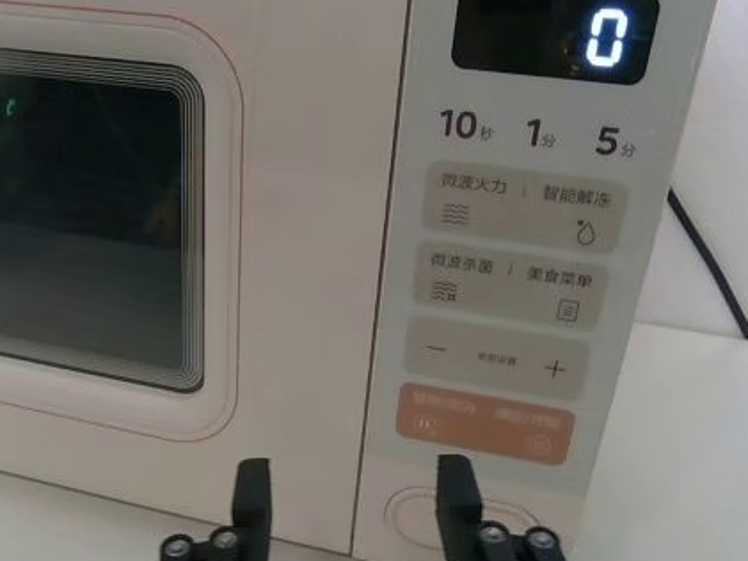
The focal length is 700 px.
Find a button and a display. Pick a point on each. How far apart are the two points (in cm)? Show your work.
Button: pixel (512, 361), depth ~ 23.8 cm
Display: pixel (517, 29), depth ~ 19.9 cm
Difference in the image plane ~ 10.2 cm
Depth difference = 23.8 - 19.9 = 3.9 cm
Distance = sqrt(difference in the image plane**2 + depth difference**2) = sqrt(10.2**2 + 3.9**2) = 10.9 cm
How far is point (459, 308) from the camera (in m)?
0.236
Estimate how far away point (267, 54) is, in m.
0.219
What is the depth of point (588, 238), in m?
0.217
